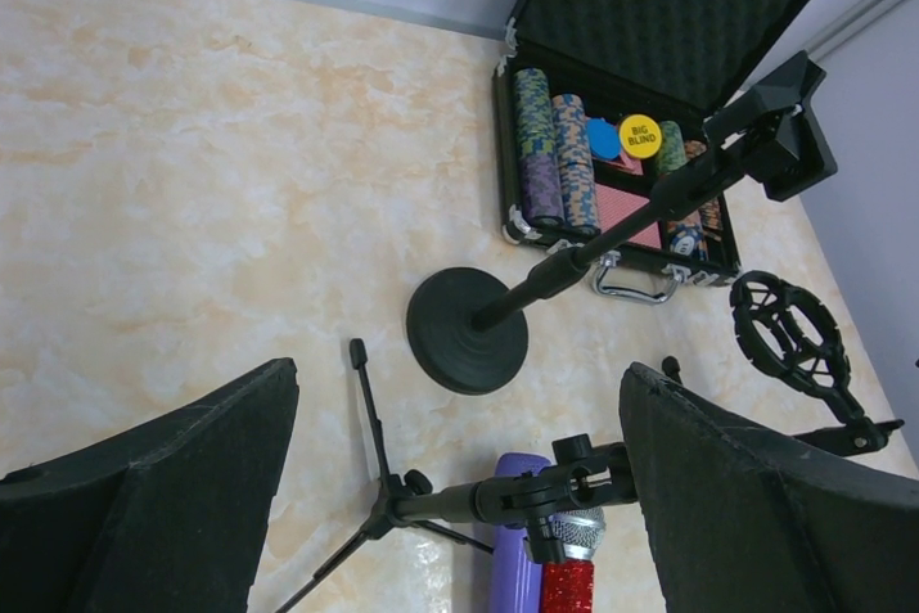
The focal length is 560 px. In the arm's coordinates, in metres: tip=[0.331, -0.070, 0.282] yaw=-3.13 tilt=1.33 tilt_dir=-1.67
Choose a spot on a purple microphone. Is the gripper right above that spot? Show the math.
Purple microphone: at (517, 573)
Spot straight below the gripper: (285, 489)
Offset right in the picture: about 0.152 m
Offset up in the picture: about -0.051 m
Picture right, in the arm's axes = (cos(yaw), sin(yaw)) = (cos(-3.13), sin(-3.13)) = (-1.000, -0.012)
Picture up, in the arm's axes = (-sin(yaw), cos(yaw)) = (0.012, -1.000)
Move = offset right * picture right + offset up * picture up = 0.152 * (-1.000, -0.012) + (-0.051) * (0.012, -1.000) = (-0.153, 0.049) m
Goal = tip + move = (0.331, -0.070) + (-0.153, 0.049) = (0.178, -0.021) m
Distance to move = sqrt((-0.153)^2 + 0.049^2) = 0.161 m
Lined up (within 0.02 m)? 0.161 >= 0.02, so no
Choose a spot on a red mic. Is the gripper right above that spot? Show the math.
Red mic: at (585, 535)
Spot straight below the gripper: (285, 489)
Offset right in the picture: about 0.210 m
Offset up in the picture: about -0.025 m
Picture right, in the arm's axes = (cos(yaw), sin(yaw)) = (cos(-3.13), sin(-3.13)) = (-1.000, -0.012)
Picture up, in the arm's axes = (-sin(yaw), cos(yaw)) = (0.012, -1.000)
Move = offset right * picture right + offset up * picture up = 0.210 * (-1.000, -0.012) + (-0.025) * (0.012, -1.000) = (-0.210, 0.022) m
Goal = tip + move = (0.331, -0.070) + (-0.210, 0.022) = (0.121, -0.048) m
Distance to move = sqrt((-0.210)^2 + 0.022^2) = 0.211 m
Lined up (within 0.02 m)? 0.211 >= 0.02, so no
